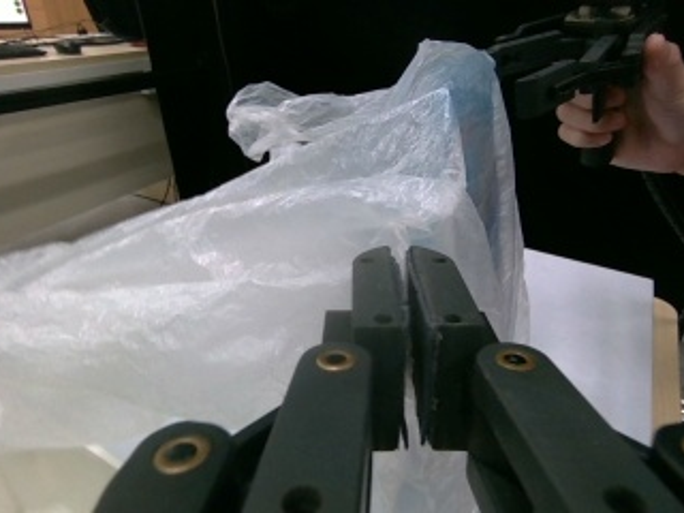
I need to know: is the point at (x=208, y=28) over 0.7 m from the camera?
yes
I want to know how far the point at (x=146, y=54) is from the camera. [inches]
65.2 in
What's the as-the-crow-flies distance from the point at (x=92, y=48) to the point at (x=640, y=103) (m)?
1.902 m
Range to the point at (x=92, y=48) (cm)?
171.1 cm
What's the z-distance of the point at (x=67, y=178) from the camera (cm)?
159.5 cm
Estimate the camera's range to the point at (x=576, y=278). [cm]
53.7 cm
